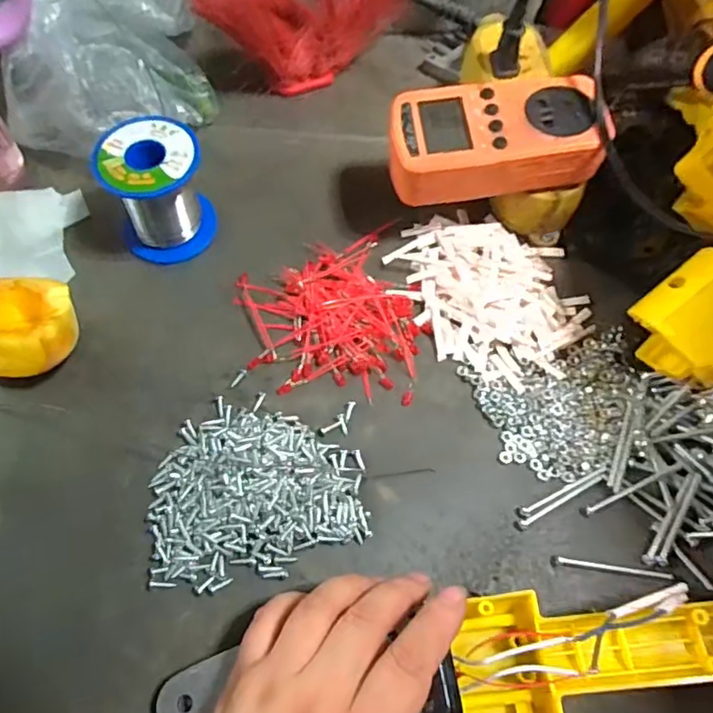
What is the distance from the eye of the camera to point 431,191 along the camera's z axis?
35.4cm

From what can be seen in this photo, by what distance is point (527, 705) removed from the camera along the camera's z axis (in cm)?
25.6

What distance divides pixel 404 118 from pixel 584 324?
0.567ft

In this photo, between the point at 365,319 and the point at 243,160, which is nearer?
the point at 365,319

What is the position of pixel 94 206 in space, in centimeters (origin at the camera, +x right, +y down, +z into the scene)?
(-19.4, -10.9, 40.4)

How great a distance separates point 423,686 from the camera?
0.210 meters

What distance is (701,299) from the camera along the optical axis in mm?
302

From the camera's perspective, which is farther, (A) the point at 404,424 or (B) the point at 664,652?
(A) the point at 404,424

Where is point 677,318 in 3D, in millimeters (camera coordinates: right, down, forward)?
(163, -18, 305)

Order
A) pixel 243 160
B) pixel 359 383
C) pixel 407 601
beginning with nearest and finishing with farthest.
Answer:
pixel 407 601
pixel 359 383
pixel 243 160

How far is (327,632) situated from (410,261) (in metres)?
0.247

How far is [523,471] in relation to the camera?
0.327 metres

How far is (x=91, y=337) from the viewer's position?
13.51 inches

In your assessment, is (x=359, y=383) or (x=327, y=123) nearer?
(x=359, y=383)

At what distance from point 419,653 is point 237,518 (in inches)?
4.75

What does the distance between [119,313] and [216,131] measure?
6.75 inches

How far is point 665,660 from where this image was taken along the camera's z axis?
26.0cm

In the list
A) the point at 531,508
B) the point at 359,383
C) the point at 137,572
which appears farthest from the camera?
the point at 359,383

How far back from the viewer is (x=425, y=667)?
0.213 m

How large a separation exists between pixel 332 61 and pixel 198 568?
0.403 metres

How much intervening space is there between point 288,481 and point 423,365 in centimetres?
11.8

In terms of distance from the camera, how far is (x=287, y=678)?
215mm

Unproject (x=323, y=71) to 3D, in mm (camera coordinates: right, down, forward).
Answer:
(-29, -227, 473)
